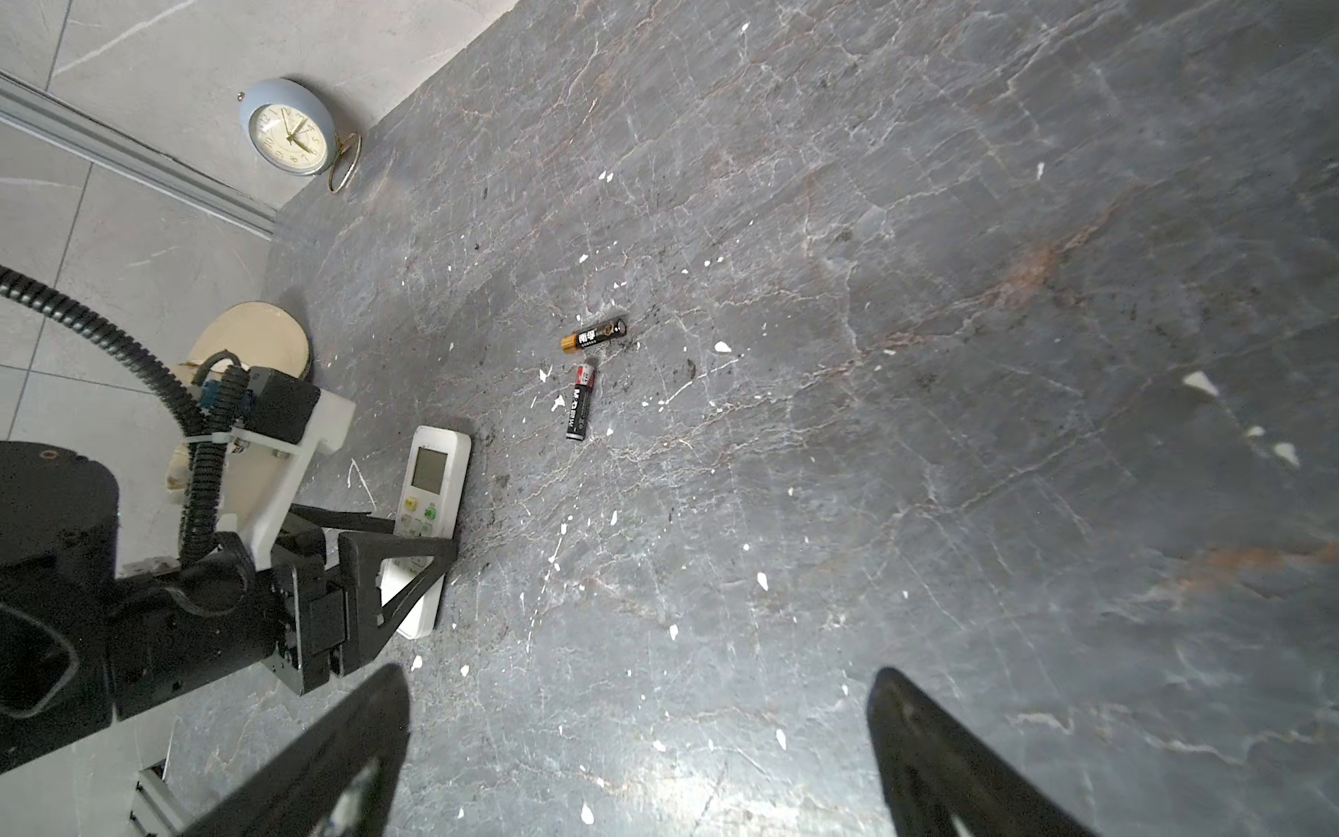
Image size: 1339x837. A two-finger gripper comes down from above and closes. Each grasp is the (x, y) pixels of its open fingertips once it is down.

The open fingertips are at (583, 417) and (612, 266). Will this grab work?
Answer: No

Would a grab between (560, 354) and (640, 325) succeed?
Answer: Yes

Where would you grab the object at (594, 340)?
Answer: [[546, 354], [658, 322]]

